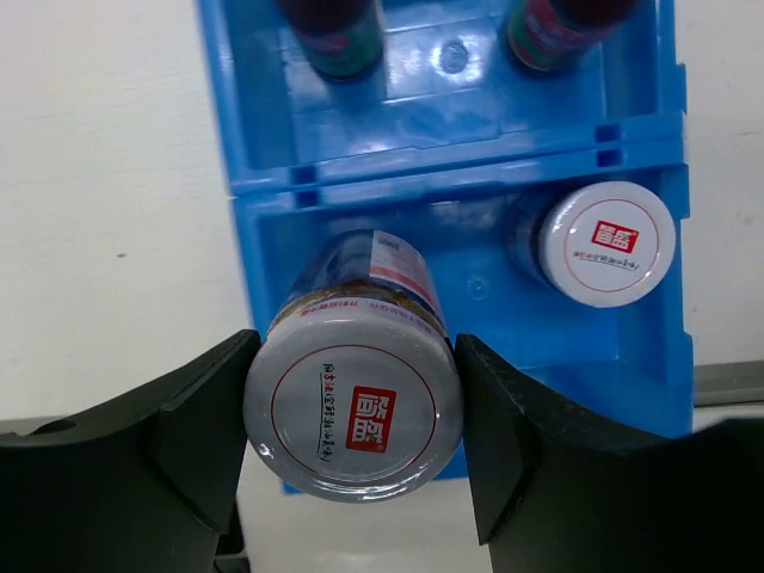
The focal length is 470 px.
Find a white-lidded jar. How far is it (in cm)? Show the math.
Pixel: (353, 393)
Endpoints: (244, 399), (447, 344)
Size in the image = √((447 - 244)² + (399 - 344)²) = 210 px
Physical size ≈ 5.5 cm
Distance = focal length · physical size / size in the image = 470 · 5.5 / 210 = 12.3 cm
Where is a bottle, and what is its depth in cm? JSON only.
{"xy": [550, 32], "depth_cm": 23.6}
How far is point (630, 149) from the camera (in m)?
0.20
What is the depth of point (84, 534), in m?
0.06
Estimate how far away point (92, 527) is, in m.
0.07
